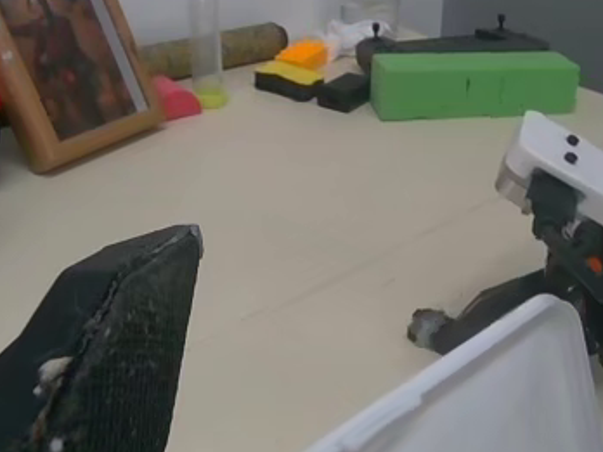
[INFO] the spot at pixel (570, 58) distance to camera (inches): 35.5
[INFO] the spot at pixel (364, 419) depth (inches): 7.6
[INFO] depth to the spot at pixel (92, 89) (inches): 23.0
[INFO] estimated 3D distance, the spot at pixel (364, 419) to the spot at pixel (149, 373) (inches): 4.8
